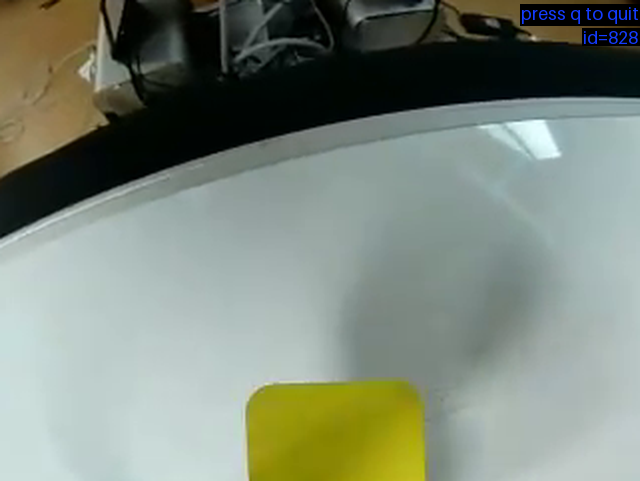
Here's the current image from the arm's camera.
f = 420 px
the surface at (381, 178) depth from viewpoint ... 223 mm
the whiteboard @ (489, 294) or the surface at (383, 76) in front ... the whiteboard @ (489, 294)
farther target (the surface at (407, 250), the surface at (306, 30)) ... the surface at (306, 30)
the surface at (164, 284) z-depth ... 207 mm
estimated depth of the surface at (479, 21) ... 1243 mm
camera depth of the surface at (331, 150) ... 229 mm
